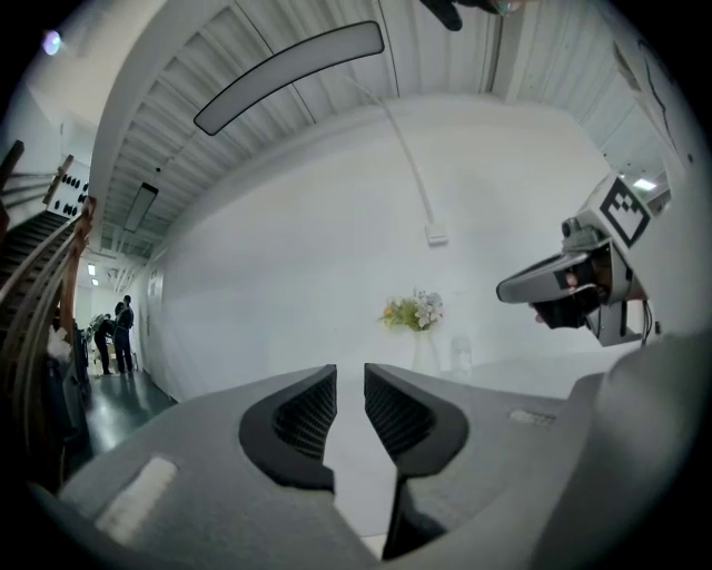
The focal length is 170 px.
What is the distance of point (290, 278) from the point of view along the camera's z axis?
90.3 centimetres

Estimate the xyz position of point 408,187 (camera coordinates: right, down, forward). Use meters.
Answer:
(0.292, -0.505, 0.797)

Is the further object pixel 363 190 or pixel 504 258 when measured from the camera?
pixel 363 190

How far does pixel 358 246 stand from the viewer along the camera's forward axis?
2.688 feet

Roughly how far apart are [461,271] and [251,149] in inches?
78.50

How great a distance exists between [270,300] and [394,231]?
0.78 meters

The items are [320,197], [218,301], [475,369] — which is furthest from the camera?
[218,301]

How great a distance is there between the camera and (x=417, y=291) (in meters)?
0.71

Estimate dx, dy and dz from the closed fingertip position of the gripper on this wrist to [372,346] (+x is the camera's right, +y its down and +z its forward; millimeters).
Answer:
(75, 232, 614)

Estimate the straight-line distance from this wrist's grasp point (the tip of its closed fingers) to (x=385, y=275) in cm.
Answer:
67.0

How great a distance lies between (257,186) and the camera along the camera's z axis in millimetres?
1148

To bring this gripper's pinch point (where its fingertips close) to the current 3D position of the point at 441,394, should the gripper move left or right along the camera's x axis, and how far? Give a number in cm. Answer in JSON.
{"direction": "right", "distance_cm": 3.3}

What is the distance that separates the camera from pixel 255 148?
1229mm

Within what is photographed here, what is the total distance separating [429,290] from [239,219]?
55.57 inches

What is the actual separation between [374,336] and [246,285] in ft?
2.86

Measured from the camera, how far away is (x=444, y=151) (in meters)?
0.77

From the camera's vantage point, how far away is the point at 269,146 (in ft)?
4.05

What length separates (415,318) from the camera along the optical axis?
0.53 m

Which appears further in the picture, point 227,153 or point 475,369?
point 227,153

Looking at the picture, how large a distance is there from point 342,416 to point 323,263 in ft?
2.57

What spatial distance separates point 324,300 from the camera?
2.710 ft

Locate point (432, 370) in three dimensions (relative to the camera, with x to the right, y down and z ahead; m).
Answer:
(0.277, 0.308, 0.525)

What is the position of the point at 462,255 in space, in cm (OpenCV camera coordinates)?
(49.1, -12.5, 68.0)

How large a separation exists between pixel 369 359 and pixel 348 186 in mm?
924

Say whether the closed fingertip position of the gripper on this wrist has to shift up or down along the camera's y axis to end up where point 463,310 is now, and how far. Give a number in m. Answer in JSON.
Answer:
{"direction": "down", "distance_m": 0.062}

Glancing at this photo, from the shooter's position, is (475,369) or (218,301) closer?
(475,369)

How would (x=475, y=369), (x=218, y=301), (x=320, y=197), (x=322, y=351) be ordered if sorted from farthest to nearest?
(x=218, y=301)
(x=320, y=197)
(x=322, y=351)
(x=475, y=369)
